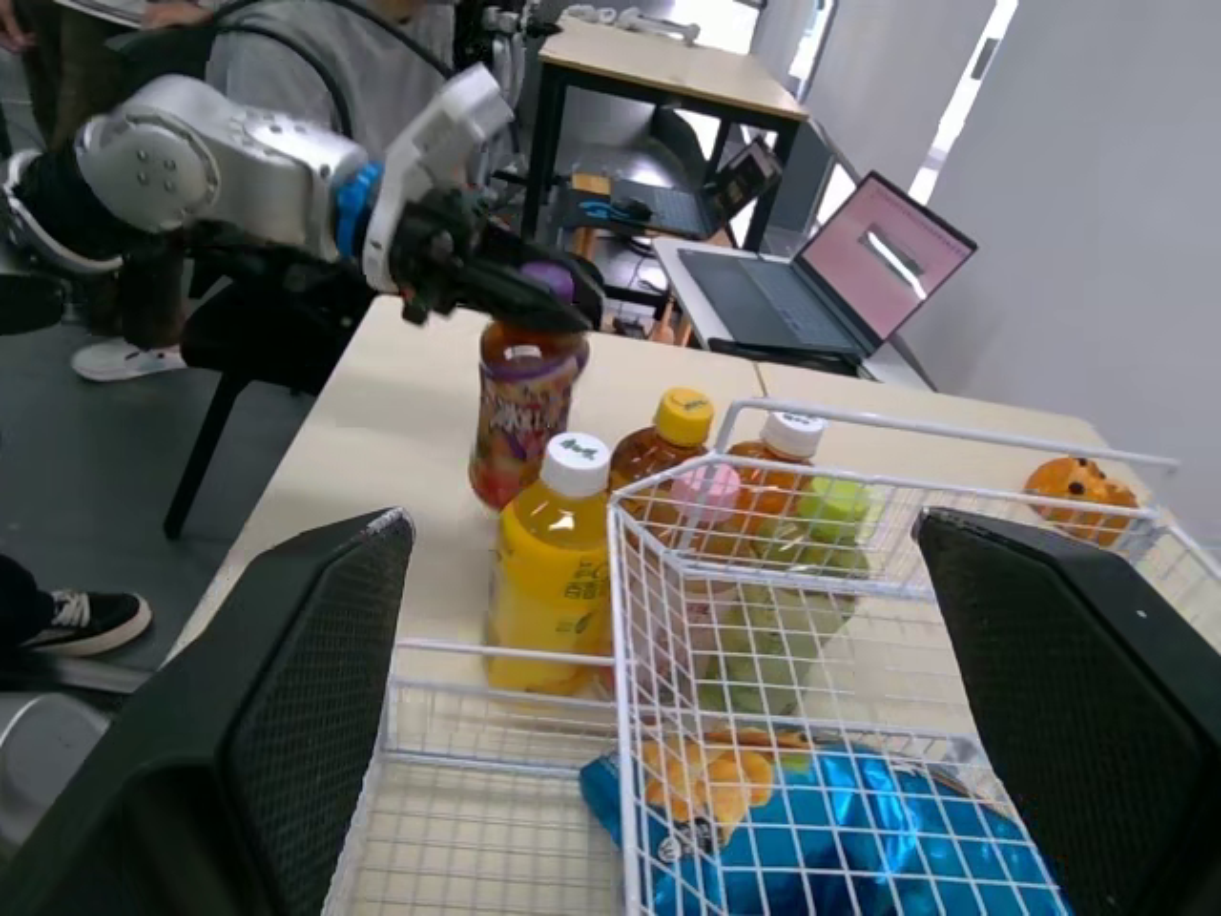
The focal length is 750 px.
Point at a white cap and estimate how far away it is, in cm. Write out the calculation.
Location: (575, 472)
Opposite edges: (542, 465), (607, 465)
Size in the image = 607 − 542 = 65 px
True size ≈ 2.8 cm
Distance = focal length × true size ÷ size in the image = 750 × 2.8 ÷ 65 = 32.3 cm
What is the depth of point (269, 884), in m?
0.063
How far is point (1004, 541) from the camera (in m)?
0.083
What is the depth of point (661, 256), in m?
1.092
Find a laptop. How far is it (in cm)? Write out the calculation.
Location: (867, 271)
Opposite edges: (726, 324), (955, 229)
Size in the image = √((955 − 726)² + (324 − 229)²) = 248 px
True size ≈ 32.6 cm
Distance = focal length × true size ÷ size in the image = 750 × 32.6 ÷ 248 = 98.6 cm
